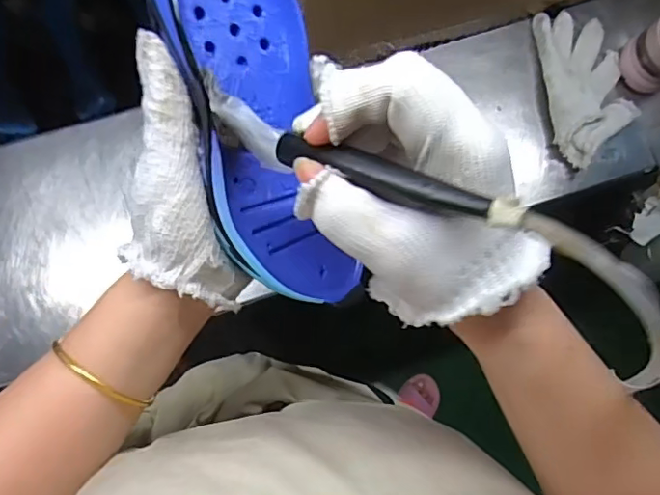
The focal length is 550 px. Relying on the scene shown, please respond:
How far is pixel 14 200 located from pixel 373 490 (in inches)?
20.55

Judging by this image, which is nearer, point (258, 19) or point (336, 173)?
point (336, 173)

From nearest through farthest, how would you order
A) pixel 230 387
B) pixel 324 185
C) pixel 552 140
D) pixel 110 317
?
pixel 324 185
pixel 110 317
pixel 230 387
pixel 552 140

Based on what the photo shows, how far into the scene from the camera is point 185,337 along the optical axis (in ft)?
1.02

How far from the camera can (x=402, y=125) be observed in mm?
221

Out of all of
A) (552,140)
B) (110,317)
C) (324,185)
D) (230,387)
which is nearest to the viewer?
(324,185)

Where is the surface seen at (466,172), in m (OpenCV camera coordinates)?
(0.054, -0.029, 0.218)

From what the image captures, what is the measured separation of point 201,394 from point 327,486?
225 mm

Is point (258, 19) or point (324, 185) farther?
point (258, 19)

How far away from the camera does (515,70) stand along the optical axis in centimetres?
66.8

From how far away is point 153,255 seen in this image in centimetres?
28.5

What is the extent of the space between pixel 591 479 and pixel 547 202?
43.7cm

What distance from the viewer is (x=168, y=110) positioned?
27.4 centimetres

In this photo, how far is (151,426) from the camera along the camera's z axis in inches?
16.51

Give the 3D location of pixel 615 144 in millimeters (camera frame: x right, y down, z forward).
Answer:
(347, -123, 676)

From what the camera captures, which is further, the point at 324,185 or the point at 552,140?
the point at 552,140

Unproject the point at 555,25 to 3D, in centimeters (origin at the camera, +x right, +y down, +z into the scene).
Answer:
(26.7, -25.9, 67.5)

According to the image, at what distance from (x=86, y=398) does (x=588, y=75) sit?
63.9 centimetres

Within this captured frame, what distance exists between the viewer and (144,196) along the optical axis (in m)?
0.28

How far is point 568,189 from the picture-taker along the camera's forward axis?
64.4 cm

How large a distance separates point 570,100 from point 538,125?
0.138 ft

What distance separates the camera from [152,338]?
0.30 m

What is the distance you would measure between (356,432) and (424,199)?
0.458ft
